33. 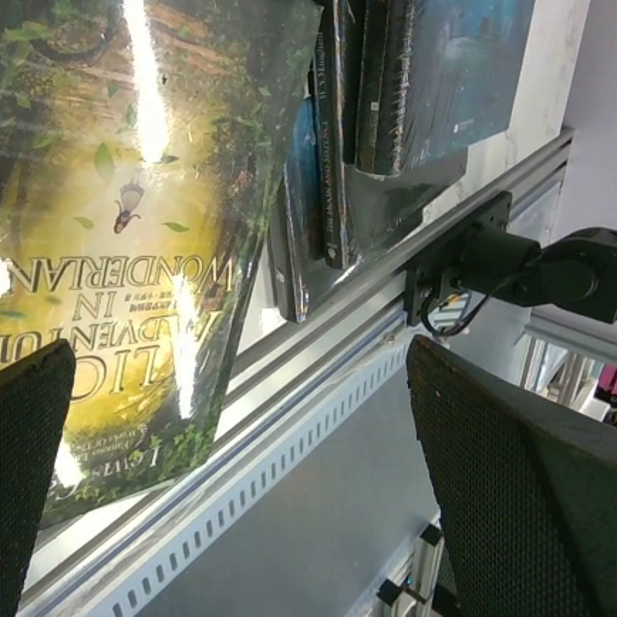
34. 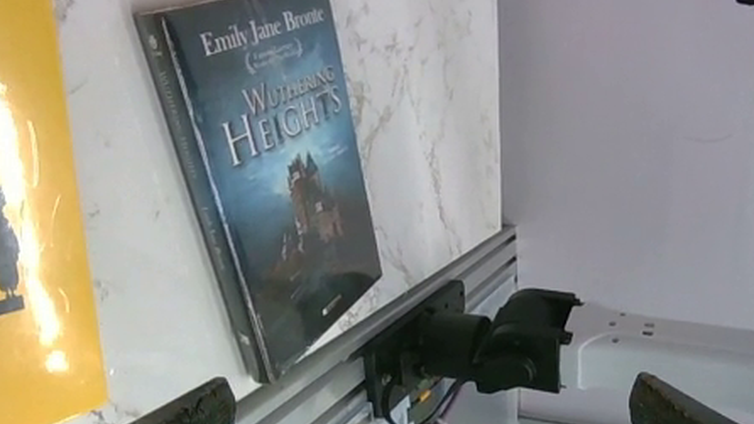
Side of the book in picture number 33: left.
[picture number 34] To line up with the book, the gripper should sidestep left.
